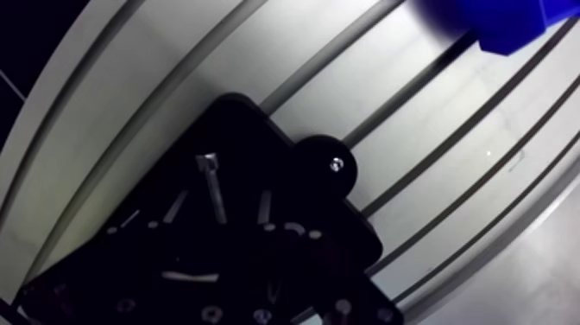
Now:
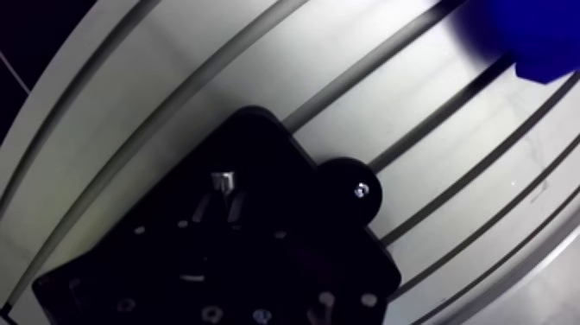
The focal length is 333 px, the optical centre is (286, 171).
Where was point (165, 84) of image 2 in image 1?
[152, 78]
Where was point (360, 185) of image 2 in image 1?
[335, 159]
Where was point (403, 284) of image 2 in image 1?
[385, 256]
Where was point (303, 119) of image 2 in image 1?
[278, 102]
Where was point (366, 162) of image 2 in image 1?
[340, 138]
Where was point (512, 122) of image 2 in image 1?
[482, 93]
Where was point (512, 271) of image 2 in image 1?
[497, 240]
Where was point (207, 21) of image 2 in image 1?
[186, 18]
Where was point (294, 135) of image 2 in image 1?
[271, 117]
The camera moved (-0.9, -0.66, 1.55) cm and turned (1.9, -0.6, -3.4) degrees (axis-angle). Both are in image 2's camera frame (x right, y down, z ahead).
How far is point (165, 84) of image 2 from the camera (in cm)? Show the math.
Same point in image 1: (152, 78)
Lens distortion: too large to triangulate
Depth ≈ 16.0 cm
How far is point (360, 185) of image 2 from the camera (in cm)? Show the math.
Same point in image 1: (335, 159)
Lens distortion: small
Without the rotation = (335, 159) rotated by (-1.9, 0.6, 3.4) degrees = (339, 173)
Parallax in x = 339 - 360 = -21 px
Pixels from centre = 339 - 286 = 53 px
Depth = (focal length * move right - pixels from centre * move ahead) / parallax = (333 * (-0.9) - 53 * 1.55) / (-21) = (-299.7 - 82.15) / (-21) = -381.85 / (-21) = 18.2 cm
